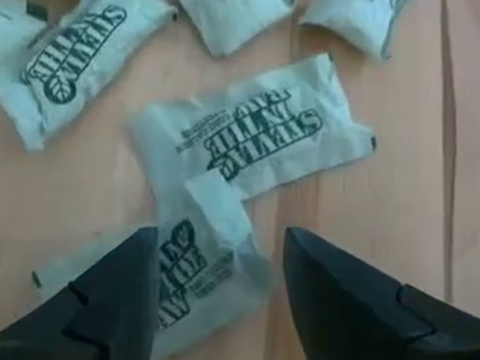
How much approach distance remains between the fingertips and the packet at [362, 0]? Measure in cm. 3.6 cm.
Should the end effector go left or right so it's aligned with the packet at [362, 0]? Right.
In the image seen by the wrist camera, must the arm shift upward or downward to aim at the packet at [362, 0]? Up.
